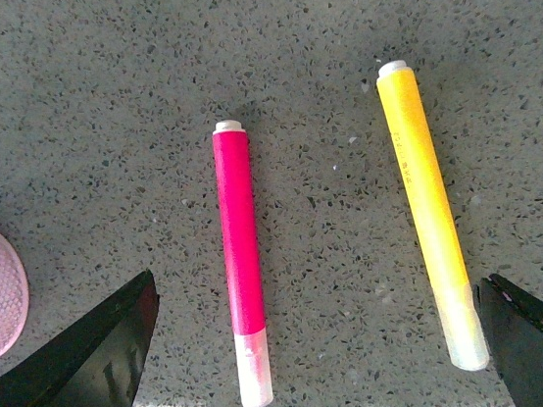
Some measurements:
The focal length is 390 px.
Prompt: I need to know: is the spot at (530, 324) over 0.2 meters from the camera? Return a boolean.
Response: False

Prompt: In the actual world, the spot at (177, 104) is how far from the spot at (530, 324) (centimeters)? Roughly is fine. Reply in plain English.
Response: In the real scene, the spot at (177, 104) and the spot at (530, 324) are separated by 16 centimeters, point to point.

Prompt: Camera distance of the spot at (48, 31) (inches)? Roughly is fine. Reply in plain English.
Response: The camera is separated from the spot at (48, 31) by 8 inches.

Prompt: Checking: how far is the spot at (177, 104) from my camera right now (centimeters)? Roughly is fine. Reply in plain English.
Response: The estimated depth of the spot at (177, 104) from the camera is 19 centimeters.

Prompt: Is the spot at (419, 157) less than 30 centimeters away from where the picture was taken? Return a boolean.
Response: True

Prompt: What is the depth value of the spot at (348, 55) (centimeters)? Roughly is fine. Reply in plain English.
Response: Relative to the camera, the spot at (348, 55) sits at a depth of 17 centimeters.

